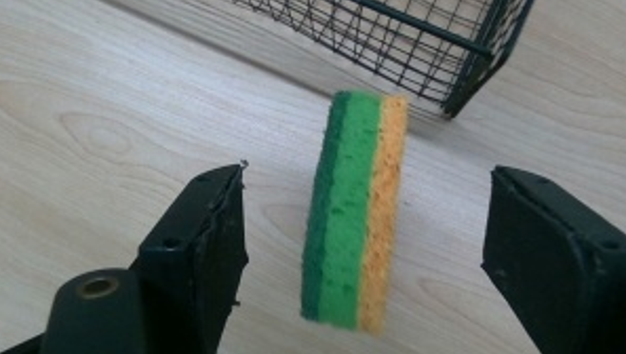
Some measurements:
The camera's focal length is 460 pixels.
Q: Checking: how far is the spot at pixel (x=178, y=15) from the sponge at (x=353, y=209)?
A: 18.6cm
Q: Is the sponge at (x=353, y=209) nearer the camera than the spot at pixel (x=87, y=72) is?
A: yes
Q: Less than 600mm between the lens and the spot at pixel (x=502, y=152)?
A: yes
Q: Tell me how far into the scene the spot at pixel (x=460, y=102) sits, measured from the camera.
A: 22.0cm
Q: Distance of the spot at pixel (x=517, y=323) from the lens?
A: 22.6cm
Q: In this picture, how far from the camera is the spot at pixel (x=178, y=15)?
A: 26.6cm
